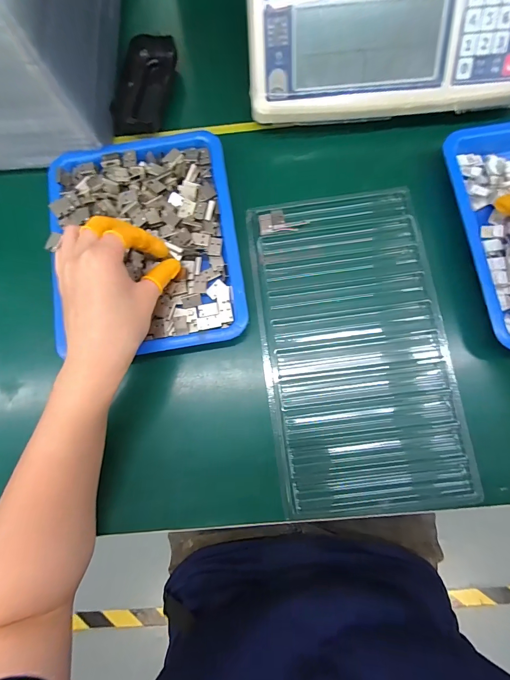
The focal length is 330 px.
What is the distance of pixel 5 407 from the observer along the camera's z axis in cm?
30.9

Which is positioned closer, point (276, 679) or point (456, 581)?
point (276, 679)

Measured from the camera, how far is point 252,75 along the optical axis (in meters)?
0.311

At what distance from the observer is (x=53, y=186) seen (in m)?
0.320

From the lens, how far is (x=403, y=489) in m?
0.277

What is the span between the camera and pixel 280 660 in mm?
237

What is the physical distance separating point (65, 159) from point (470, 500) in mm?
481

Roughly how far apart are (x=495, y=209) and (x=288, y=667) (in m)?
0.421

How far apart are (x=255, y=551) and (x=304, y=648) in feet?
0.495

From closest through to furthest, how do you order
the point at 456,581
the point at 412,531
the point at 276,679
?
1. the point at 276,679
2. the point at 412,531
3. the point at 456,581

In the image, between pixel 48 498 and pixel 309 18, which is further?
pixel 309 18

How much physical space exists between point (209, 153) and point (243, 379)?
22.6 centimetres

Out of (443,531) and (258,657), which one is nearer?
(258,657)

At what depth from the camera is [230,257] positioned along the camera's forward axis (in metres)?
0.302

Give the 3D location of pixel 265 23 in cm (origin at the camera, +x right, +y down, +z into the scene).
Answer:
(0.9, -28.1, 29.0)

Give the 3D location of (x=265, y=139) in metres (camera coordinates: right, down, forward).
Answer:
(0.011, -0.219, 0.357)

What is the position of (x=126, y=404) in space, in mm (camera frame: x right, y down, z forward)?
(-131, 66, 332)

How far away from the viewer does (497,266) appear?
0.301 m

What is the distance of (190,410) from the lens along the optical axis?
304 mm

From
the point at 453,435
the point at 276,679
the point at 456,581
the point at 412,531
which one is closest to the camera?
the point at 276,679

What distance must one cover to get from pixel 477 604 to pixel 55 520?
117.2 centimetres

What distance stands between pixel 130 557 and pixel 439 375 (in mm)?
1332

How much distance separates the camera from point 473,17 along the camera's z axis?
0.286 meters
